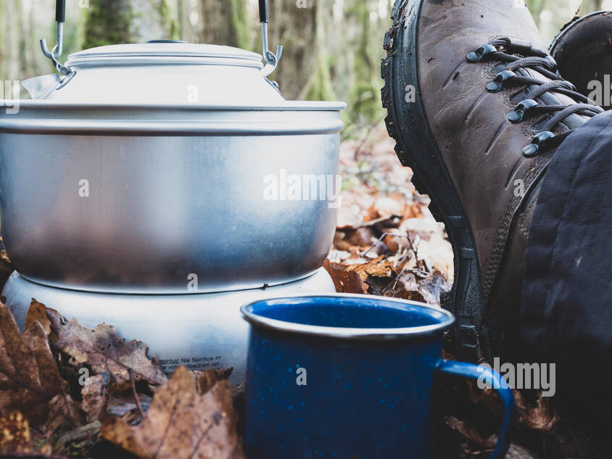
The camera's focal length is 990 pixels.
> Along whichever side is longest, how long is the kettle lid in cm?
11.0
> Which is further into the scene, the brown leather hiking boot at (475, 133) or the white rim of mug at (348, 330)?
brown leather hiking boot
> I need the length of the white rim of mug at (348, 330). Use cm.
9.2
